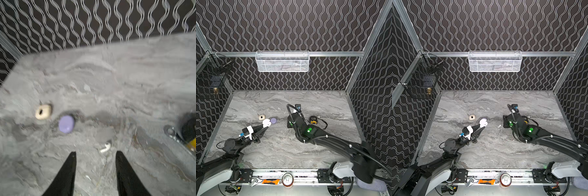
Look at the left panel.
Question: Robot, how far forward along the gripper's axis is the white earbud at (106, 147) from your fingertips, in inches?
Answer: 5.3 in along the approach axis.

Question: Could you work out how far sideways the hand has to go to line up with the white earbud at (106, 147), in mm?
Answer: Best guess: 29 mm right.

